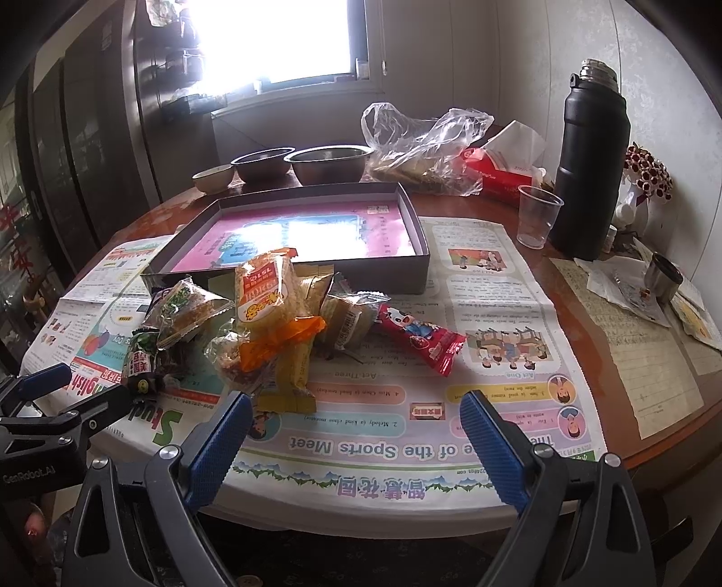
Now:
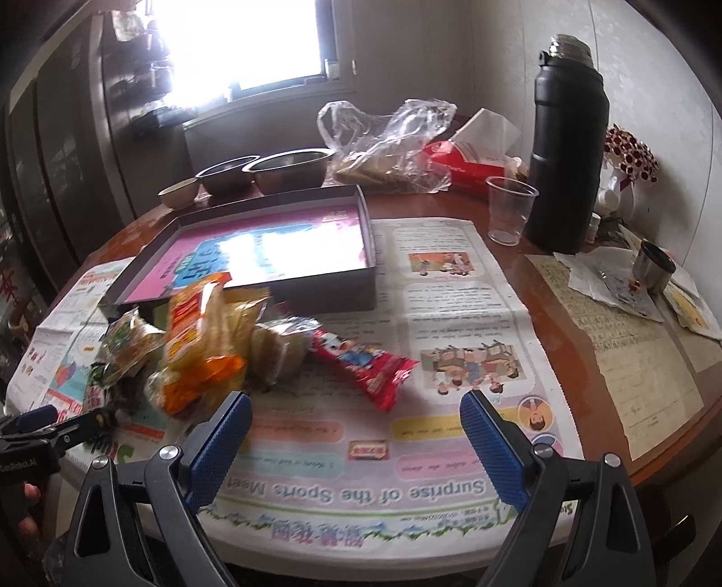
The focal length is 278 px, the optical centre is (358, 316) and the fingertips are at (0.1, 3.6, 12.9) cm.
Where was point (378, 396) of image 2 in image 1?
[438, 363]
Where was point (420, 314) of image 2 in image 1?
[464, 300]
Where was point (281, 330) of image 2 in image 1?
[354, 301]
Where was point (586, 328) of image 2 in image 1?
[601, 325]
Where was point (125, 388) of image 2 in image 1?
[176, 353]
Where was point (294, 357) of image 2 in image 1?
[362, 327]
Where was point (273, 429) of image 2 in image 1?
[337, 393]
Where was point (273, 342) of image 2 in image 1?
[345, 312]
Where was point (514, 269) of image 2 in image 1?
[540, 270]
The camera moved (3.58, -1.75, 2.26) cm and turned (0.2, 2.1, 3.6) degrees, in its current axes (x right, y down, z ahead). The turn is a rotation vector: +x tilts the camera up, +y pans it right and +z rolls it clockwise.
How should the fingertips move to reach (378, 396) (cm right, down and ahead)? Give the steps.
Match in image 1: (438, 363)
Lens distortion: small
Without the rotation = (438, 363) rotated by (-0.2, -2.1, -3.6) degrees = (430, 359)
Shift in x = 430 - 378 = 52 px
Pixels from centre = 430 - 358 = 72 px
Depth = (focal length · move right - pixels from centre · move ahead) / shift = (278 · 3.58 - 72 · 2.26) / 52 = (995.24 - 162.72) / 52 = 832.52 / 52 = 16.0 cm
Right of the camera = (x - centre x) · depth / focal length = (378 - 358) · 16.0 / 278 = 1.2 cm
Down from the camera = (y - centre y) · depth / focal length = (396 - 316) · 16.0 / 278 = 4.6 cm
From the fingertips = (right, down, depth) - fingertips = (1.2, 4.6, 16.0) - (0.1, 3.6, 12.9) = (1.1, 1.0, 3.1) cm
Would closing now pinch that exact spot? no
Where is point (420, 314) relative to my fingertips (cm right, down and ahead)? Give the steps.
Match in image 1: (464, 300)
Lens distortion: too large to triangulate
Depth by eye ≈ 22.0 cm
Right of the camera ≈ 5.1 cm
Down from the camera ≈ -0.1 cm
From the fingertips = (right, down, depth) - fingertips = (5.1, -0.1, 22.0) - (0.1, 3.6, 12.9) = (5.0, -3.7, 9.1) cm
Would closing now pinch that exact spot? no
